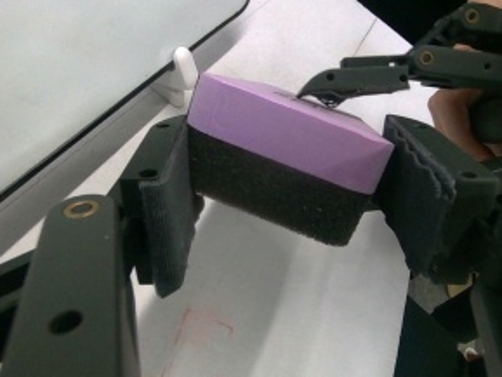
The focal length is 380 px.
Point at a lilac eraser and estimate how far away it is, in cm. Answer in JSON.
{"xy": [303, 134], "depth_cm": 9.6}
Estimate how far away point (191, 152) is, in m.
0.105
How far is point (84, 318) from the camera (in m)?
0.052
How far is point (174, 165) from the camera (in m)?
0.088
